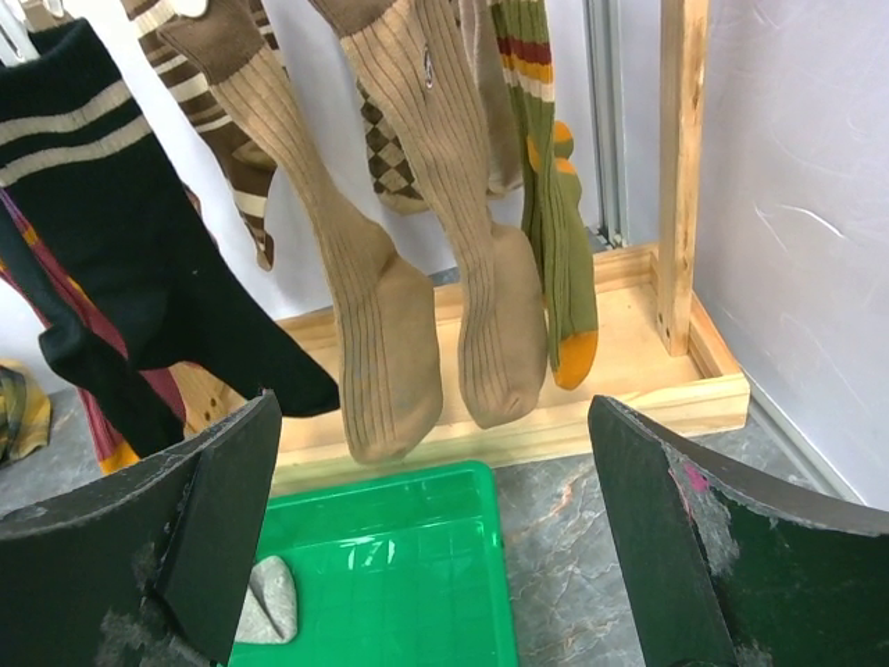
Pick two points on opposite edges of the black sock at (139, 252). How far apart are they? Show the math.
True size ≈ 7.0 cm
Edges: (85, 290), (196, 213)
Size in the image = √((196 − 85)² + (290 − 213)²) = 135 px
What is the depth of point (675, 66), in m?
0.37
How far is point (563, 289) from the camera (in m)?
0.36
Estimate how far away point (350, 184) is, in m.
0.68
